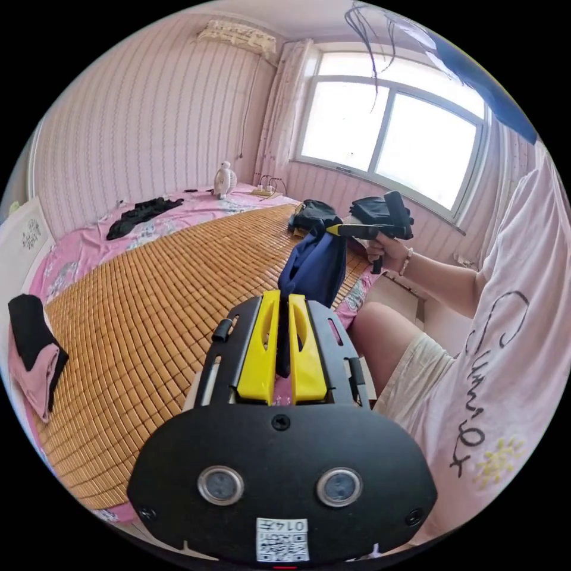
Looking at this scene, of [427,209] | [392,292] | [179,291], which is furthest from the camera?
[392,292]

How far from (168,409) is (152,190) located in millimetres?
2377

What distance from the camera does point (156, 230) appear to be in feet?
2.938

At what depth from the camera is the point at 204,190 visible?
166.7cm

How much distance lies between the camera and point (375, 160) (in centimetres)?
162.2

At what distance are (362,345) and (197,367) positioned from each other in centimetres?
55.5

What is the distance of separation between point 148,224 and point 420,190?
283.1 cm

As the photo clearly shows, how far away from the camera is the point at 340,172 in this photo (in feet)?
6.061

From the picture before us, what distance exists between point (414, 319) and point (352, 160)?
2.232m

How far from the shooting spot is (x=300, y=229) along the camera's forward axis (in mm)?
1030

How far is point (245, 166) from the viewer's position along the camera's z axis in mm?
2267

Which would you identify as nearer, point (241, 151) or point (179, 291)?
point (179, 291)

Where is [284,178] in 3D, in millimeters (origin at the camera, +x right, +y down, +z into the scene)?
(-37, -1787, 2318)

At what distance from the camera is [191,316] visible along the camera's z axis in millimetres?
506

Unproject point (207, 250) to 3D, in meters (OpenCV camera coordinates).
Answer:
(-0.410, -0.210, 0.798)

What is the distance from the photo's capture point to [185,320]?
0.489m

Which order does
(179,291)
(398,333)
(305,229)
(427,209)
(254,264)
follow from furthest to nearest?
(427,209)
(305,229)
(254,264)
(179,291)
(398,333)

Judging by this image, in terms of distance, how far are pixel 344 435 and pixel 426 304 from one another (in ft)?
8.459

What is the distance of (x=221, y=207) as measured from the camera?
1278 millimetres

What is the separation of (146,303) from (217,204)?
120.3 centimetres

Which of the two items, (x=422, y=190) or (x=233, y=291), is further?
(x=422, y=190)

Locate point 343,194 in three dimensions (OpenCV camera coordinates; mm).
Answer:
(761, -1296, 1966)
